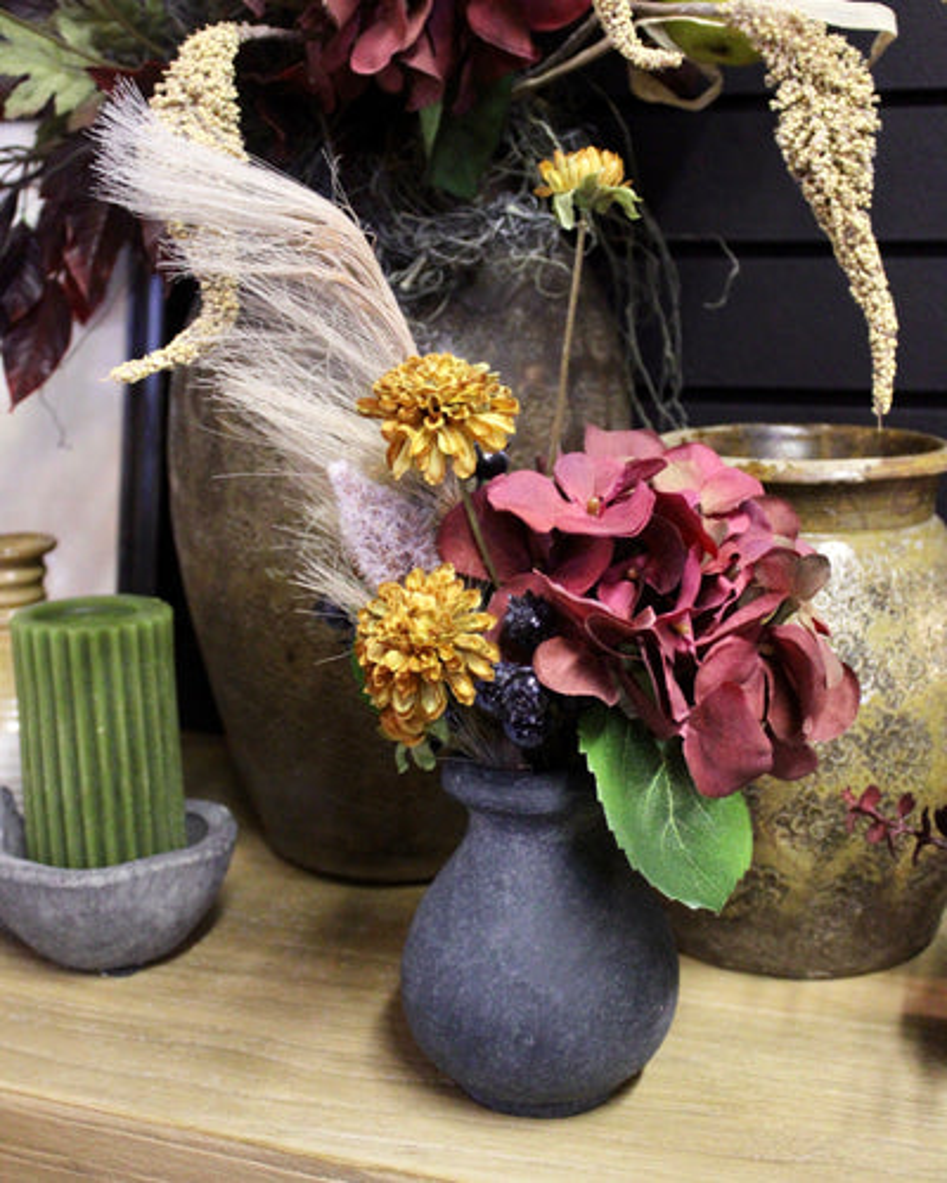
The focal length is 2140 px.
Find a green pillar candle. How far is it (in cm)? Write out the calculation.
Pixel: (98, 729)
Edges: (91, 597), (107, 864)
Size in pixels = √((107 − 91)² + (864 − 597)²) = 267 px
Actual size ≈ 13.5 cm
Distance = focal length × actual size / size in pixels = 2140 × 13.5 / 267 = 108.2 cm
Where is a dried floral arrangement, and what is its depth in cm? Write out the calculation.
Pixel: (488, 550)
Edges: (112, 102), (751, 841)
Size in pixels = √((751 − 112)² + (841 − 102)²) = 977 px
Actual size ≈ 40.6 cm
Distance = focal length × actual size / size in pixels = 2140 × 40.6 / 977 = 88.9 cm
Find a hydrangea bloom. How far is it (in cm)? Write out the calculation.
Pixel: (668, 599)
Edges: (498, 476), (829, 737)
Size in pixels = √((829 − 498)² + (737 − 476)²) = 422 px
Actual size ≈ 17.3 cm
Distance = focal length × actual size / size in pixels = 2140 × 17.3 / 422 = 87.7 cm
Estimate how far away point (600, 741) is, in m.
0.881
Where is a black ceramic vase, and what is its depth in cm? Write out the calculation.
Pixel: (536, 952)
Edges: (522, 772), (555, 1113)
Size in pixels = √((555 − 522)² + (1113 − 772)²) = 343 px
Actual size ≈ 14.8 cm
Distance = focal length × actual size / size in pixels = 2140 × 14.8 / 343 = 92.3 cm
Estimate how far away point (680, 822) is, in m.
0.880
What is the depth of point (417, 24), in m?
1.035
